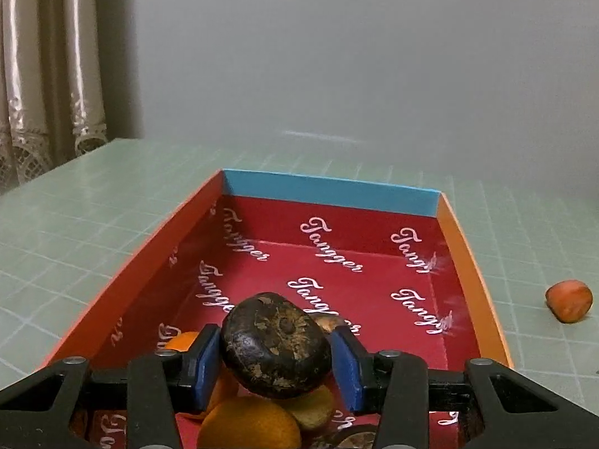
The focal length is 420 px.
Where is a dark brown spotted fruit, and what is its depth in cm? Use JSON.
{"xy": [273, 346], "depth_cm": 12.9}
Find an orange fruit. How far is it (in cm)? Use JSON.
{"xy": [248, 421], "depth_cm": 13.9}
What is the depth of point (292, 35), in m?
0.54
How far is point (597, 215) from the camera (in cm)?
40.2
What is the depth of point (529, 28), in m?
0.41
